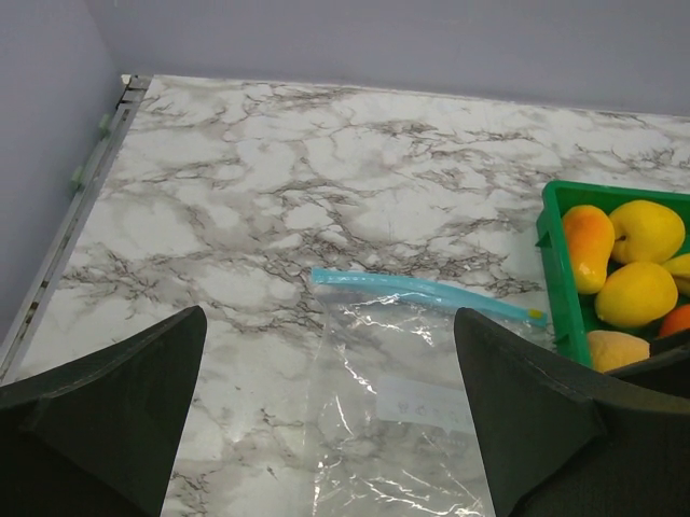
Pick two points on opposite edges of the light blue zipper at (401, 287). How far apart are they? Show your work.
Actual size ~ 26.3 cm
Edges: (311, 270), (545, 315)
Apparent size = sqrt((545 - 311)**2 + (315 - 270)**2) = 238 px
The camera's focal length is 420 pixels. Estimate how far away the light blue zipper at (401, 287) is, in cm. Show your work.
Distance = focal length * actual size / apparent size = 420 * 26.3 / 238 = 46.4 cm
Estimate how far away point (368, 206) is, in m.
0.540
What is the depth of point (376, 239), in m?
0.515
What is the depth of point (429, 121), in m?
0.626
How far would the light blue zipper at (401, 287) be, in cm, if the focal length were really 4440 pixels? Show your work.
Distance = focal length * actual size / apparent size = 4440 * 26.3 / 238 = 490.6 cm
